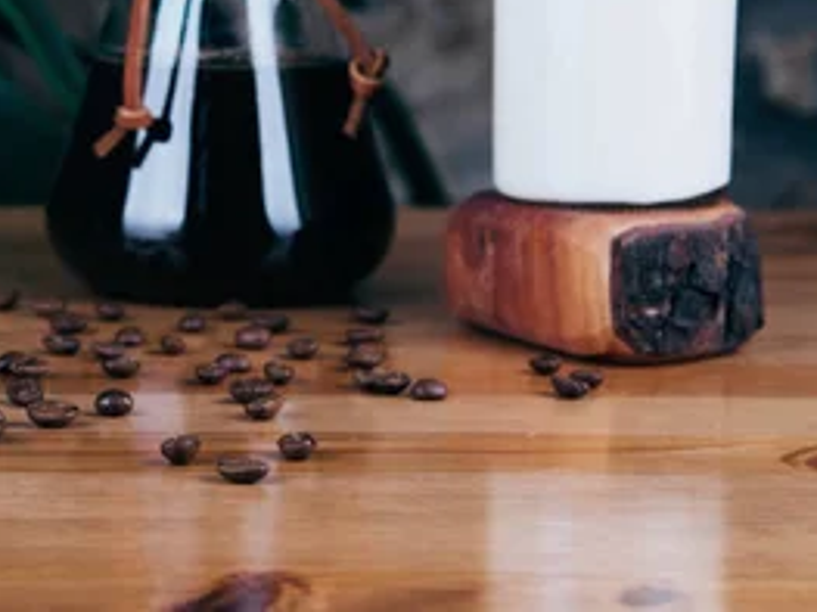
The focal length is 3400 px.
Query: What's your best estimate of how long the wooden block stand is (millimeters)?
Result: 96
